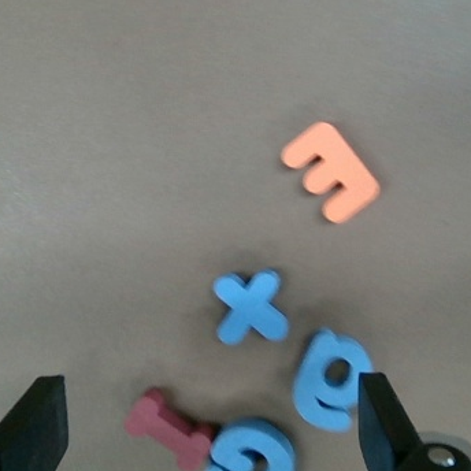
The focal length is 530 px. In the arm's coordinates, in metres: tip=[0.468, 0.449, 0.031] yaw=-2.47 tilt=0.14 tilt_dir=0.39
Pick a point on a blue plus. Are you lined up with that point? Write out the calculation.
Blue plus: pixel (251, 306)
Spot straight below the gripper: (229, 346)
Offset right in the picture ≈ 0.009 m
Offset up in the picture ≈ 0.018 m
Picture right, in the arm's axes = (cos(yaw), sin(yaw)) = (cos(-2.47), sin(-2.47)) = (-0.783, -0.622)
Picture up, in the arm's axes = (-sin(yaw), cos(yaw)) = (0.622, -0.783)
Move = offset right × picture right + offset up × picture up = 0.009 × (-0.783, -0.622) + 0.018 × (0.622, -0.783) = (0.004, -0.020) m
Goal = tip + move = (0.468, 0.449) + (0.004, -0.020) = (0.472, 0.429) m
Length of the move = √(0.004² + (-0.020)²) = 0.02040 m
Lined up (within 0.02 m)? 0.02040 ≥ 0.02, so no
